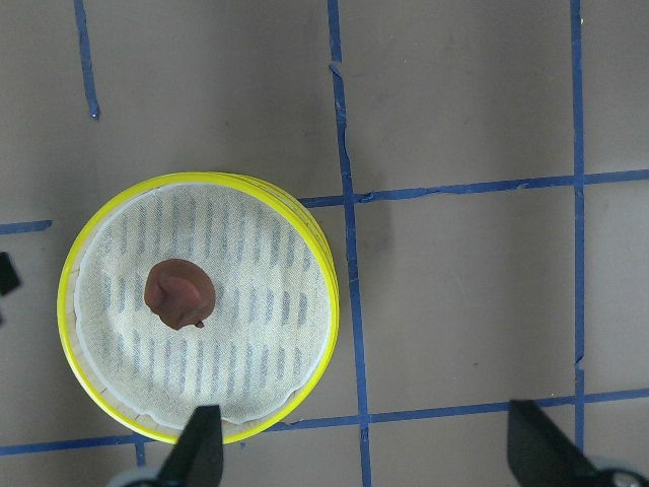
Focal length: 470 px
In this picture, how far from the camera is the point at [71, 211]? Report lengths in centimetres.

About 46.8 centimetres.

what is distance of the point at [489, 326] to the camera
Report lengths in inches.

Around 19.4 inches.

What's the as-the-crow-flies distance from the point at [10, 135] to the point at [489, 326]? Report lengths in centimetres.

That's roughly 51.5 centimetres.

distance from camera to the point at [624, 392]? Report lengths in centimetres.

Around 50.5 centimetres.

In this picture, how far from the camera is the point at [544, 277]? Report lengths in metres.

0.486 metres.

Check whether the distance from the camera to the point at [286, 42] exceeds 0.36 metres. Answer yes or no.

yes

